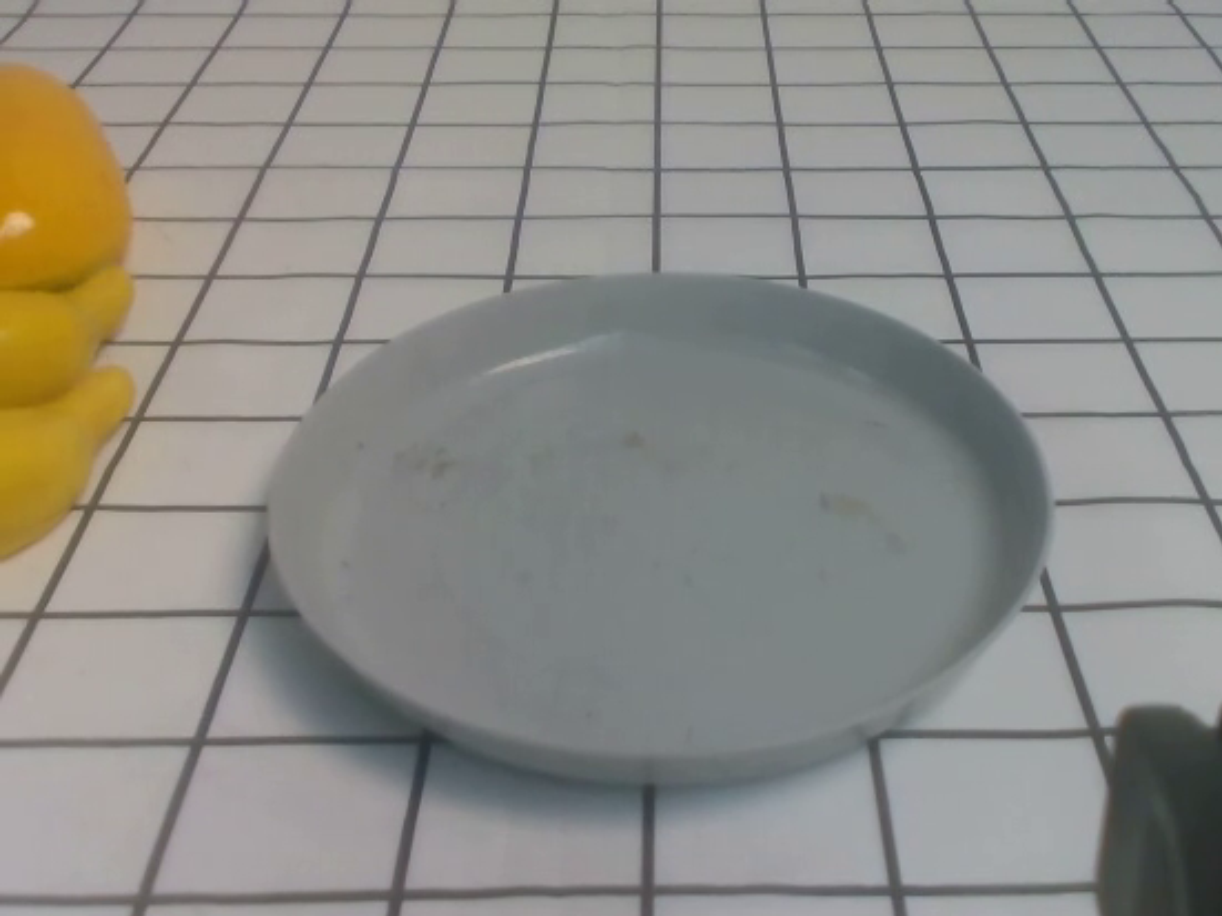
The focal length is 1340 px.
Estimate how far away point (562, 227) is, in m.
0.483
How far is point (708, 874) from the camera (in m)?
0.274
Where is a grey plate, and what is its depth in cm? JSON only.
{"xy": [664, 522], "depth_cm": 35.5}
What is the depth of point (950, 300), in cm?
44.8
